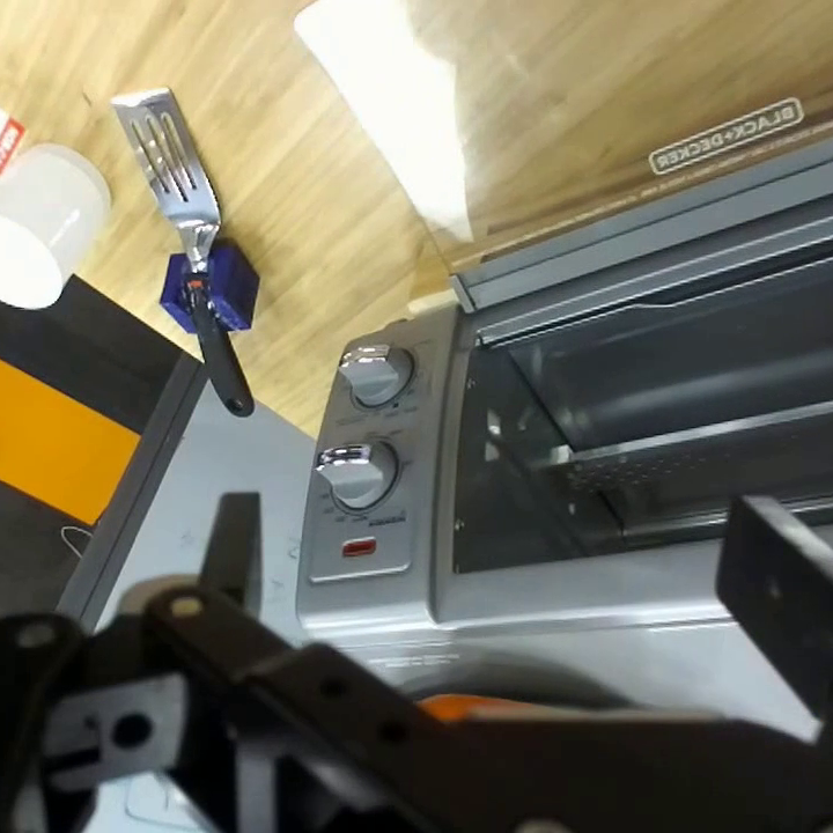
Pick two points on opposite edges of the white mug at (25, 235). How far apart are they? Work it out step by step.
Physical size ≈ 9.0 cm
Endpoints: (10, 162), (41, 307)
Apparent size = √((41 − 10)² + (307 − 162)²) = 148 px
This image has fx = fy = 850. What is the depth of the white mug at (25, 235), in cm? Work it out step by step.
Depth = focal length × physical size ÷ apparent size = 850 × 9.0 ÷ 148 = 51.7 cm
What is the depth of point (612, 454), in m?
0.500
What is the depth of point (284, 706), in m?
0.088
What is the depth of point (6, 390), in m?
1.981
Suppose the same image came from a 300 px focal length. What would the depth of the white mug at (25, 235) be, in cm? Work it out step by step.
Depth = focal length × physical size ÷ apparent size = 300 × 9.0 ÷ 148 = 18.2 cm
